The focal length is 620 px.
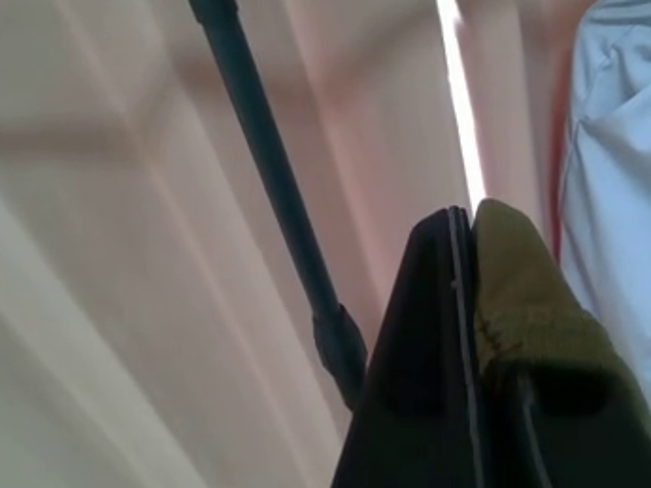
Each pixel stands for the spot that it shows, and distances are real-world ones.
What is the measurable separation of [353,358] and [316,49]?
27.3cm

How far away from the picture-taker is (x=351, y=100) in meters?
0.565

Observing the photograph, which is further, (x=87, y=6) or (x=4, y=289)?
(x=4, y=289)

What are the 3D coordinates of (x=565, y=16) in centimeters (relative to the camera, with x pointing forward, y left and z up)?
(51.4, -20.7, 19.9)

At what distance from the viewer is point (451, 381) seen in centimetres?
8.6

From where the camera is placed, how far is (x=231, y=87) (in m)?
0.337

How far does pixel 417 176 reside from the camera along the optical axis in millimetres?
585

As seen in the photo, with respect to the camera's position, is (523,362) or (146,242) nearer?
(523,362)

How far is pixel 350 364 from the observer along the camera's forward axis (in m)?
0.446

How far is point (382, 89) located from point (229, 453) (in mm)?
498

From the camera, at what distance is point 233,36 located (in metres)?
0.322

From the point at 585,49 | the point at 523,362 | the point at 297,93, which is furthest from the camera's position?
the point at 297,93

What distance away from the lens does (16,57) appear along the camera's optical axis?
50.8cm

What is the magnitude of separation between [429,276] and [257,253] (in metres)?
0.494

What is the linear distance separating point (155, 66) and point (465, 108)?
0.813 ft

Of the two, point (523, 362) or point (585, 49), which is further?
point (585, 49)

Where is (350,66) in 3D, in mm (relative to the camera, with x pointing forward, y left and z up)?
(542, -22, 154)

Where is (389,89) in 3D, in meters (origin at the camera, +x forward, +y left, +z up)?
(0.539, -0.056, 0.135)

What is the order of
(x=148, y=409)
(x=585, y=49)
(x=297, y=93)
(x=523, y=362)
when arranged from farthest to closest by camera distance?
(x=148, y=409), (x=297, y=93), (x=585, y=49), (x=523, y=362)

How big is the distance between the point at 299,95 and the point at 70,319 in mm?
297

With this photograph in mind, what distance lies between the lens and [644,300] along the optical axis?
559mm

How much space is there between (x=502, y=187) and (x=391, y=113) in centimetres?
12.3

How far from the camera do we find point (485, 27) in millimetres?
473
